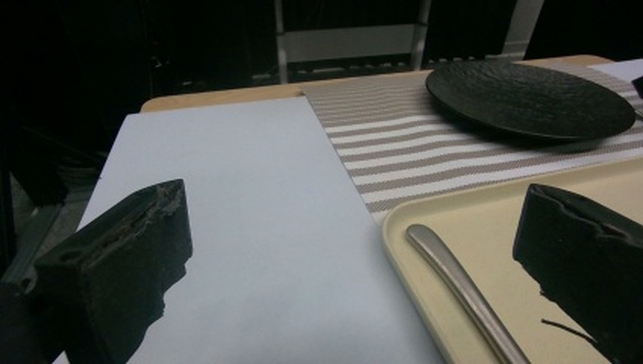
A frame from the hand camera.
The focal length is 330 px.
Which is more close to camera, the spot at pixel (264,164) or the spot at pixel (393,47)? The spot at pixel (264,164) is in front.
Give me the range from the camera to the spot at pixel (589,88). Around 38.5 centimeters.
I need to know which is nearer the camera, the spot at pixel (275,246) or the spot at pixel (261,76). The spot at pixel (275,246) is in front.
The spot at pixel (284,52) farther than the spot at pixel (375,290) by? My estimate is 145.1 centimeters.
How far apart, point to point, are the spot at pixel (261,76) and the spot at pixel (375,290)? Just about 175.7 centimeters.
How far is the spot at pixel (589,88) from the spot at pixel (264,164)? About 38.9 centimeters.
